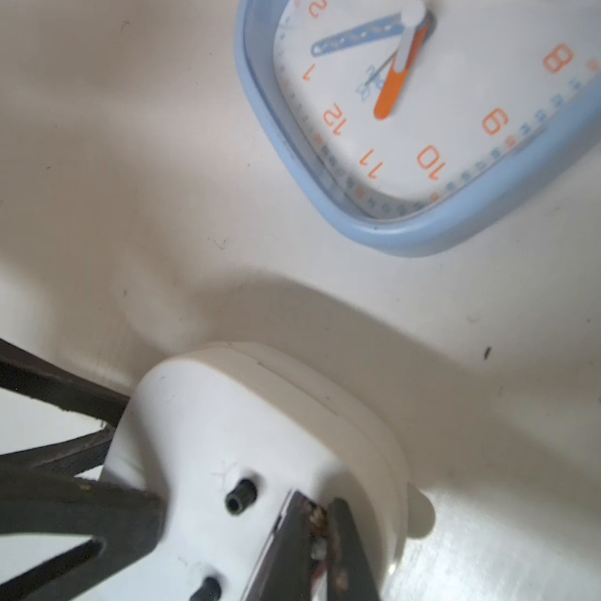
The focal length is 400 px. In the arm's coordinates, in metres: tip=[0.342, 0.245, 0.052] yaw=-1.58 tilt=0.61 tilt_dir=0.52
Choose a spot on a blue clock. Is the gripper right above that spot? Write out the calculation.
Blue clock: pixel (438, 76)
Where the gripper would land: (354, 469)
Error right in the image ≈ 0.029 m
Error up in the image ≈ 0.102 m
Image right, in the arm's axes = (cos(yaw), sin(yaw)) = (cos(-1.58), sin(-1.58)) = (-0.009, -1.000)
Image up, in the arm's axes = (-sin(yaw), cos(yaw)) = (1.000, -0.009)
Move = error right × image right + error up × image up = 0.029 × (-0.009, -1.000) + 0.102 × (1.000, -0.009) = (0.102, -0.030) m
Goal = tip + move = (0.342, 0.245) + (0.102, -0.030) = (0.444, 0.215) m
Length of the move = √(0.102² + (-0.030)²) = 0.106 m
Lined up (within 0.02 m)? 0.106 ≥ 0.02, so no
